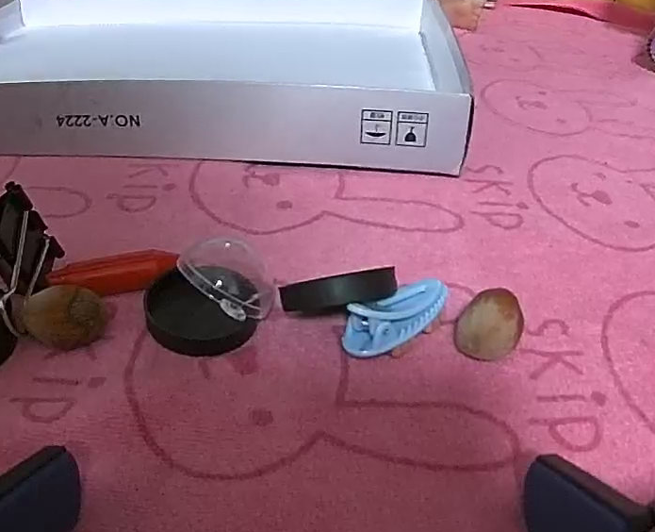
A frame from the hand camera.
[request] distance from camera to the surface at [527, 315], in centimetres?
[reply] It's roughly 21.4cm from the lens.
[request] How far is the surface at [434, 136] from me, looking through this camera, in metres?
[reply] The camera is 0.275m from the surface at [434, 136].
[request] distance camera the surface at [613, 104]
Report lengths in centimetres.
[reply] Roughly 38.6cm.
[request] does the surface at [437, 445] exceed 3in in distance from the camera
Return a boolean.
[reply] true
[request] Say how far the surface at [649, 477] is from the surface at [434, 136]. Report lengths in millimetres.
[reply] I'd say 161mm.
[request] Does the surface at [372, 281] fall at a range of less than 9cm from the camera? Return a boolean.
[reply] false
